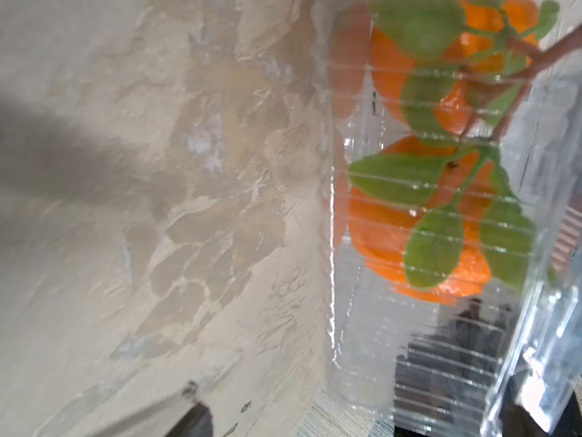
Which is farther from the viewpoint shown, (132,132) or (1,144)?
(132,132)

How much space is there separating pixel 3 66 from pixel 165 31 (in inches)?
1.24

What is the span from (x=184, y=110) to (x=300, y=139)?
6.7cm

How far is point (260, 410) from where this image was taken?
0.348 m

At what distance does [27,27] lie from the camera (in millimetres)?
72

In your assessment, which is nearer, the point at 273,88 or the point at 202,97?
the point at 202,97

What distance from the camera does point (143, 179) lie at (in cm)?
11.0

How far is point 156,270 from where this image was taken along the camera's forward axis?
0.440ft

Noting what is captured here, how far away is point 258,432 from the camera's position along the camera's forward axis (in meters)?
0.388

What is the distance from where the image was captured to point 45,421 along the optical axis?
129 mm

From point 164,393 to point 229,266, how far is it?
0.059m

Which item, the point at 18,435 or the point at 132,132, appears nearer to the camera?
the point at 132,132

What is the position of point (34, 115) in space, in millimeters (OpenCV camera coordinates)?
(-46, -18, 81)

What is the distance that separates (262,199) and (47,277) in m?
0.081

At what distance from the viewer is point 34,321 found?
106 millimetres

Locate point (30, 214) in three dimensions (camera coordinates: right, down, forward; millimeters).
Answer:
(-52, -1, 91)

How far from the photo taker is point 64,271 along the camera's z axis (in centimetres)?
10.5

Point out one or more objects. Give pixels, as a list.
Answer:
- leafy oranges [423,65]
